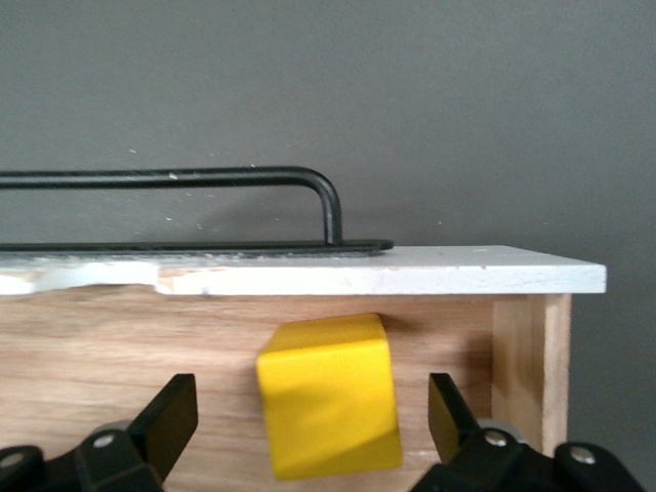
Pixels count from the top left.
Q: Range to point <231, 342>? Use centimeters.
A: 19.9cm
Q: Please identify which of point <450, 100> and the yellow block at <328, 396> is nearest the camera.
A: the yellow block at <328, 396>
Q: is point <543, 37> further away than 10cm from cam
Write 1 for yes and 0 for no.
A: 1
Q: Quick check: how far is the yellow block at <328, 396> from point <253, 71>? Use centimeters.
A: 24.2cm
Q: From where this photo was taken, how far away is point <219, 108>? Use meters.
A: 0.296m
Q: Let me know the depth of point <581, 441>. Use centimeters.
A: 31.7cm
